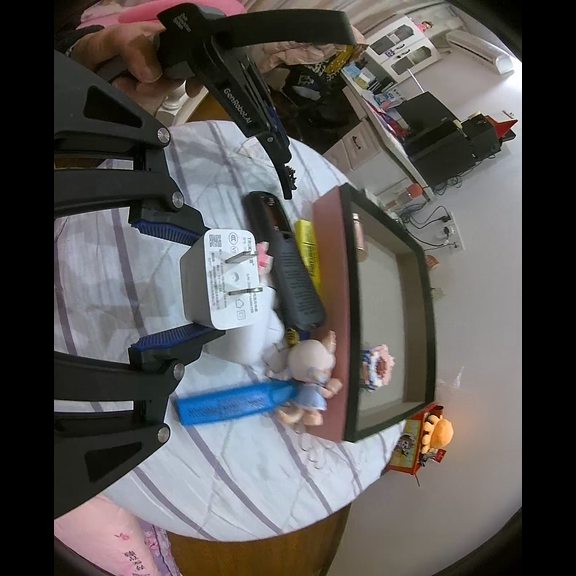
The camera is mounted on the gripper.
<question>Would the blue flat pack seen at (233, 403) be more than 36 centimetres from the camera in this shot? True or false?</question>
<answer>False</answer>
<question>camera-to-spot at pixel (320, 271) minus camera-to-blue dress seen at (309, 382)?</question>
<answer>About 6.4 centimetres.</answer>
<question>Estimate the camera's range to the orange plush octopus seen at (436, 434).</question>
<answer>It's roughly 59.4 centimetres from the lens.</answer>
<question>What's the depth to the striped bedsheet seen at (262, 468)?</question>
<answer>About 15.0 centimetres from the camera.</answer>
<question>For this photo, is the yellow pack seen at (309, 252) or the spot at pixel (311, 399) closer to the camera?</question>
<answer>The spot at pixel (311, 399) is nearer the lens.</answer>
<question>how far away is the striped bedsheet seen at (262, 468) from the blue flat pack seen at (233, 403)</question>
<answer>8.0 centimetres or so.</answer>
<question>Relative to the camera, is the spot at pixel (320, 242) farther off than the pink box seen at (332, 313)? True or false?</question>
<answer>True</answer>
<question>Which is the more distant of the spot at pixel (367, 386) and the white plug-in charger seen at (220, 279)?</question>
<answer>Farther: the spot at pixel (367, 386)</answer>
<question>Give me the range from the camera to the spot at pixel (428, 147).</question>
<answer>The depth is 76.0 centimetres.</answer>
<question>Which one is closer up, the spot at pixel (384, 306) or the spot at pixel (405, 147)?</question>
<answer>The spot at pixel (384, 306).</answer>
